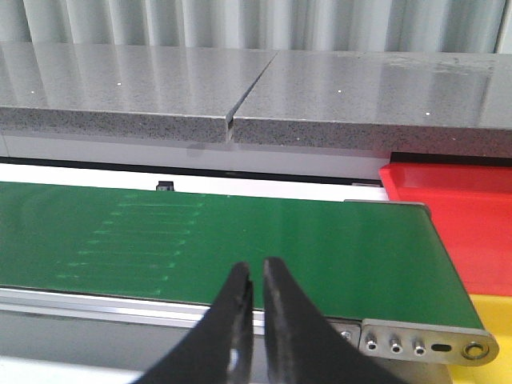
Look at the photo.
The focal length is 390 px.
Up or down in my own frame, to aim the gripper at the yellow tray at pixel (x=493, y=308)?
down

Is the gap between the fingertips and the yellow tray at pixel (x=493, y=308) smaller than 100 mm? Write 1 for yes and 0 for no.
0

